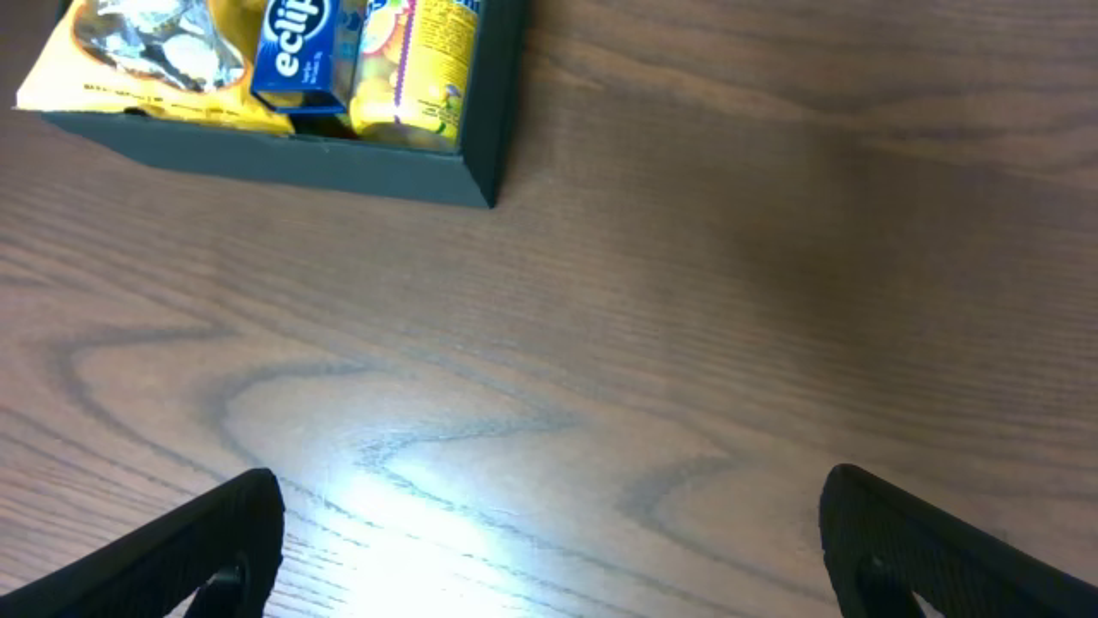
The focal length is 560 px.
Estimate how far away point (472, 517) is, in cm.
28.5
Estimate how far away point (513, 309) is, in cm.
29.6
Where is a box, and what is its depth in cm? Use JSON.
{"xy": [352, 165], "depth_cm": 25.9}
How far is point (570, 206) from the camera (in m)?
0.30
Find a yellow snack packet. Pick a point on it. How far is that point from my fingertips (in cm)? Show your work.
Where the fingertips would meet: pixel (542, 511), depth ≈ 9.5 cm
Yellow snack packet: pixel (421, 31), depth ≈ 22.9 cm
Ahead = object depth − fingertip depth = 22.9 − 9.5 = 13.4 cm
Right of the fingertips ≈ -5.0 cm
Down from the fingertips ≈ -14.8 cm
Distance = √(ahead² + right² + down²) = √(13.4² + (-5.0)² + (-14.8)²) = 20.6 cm
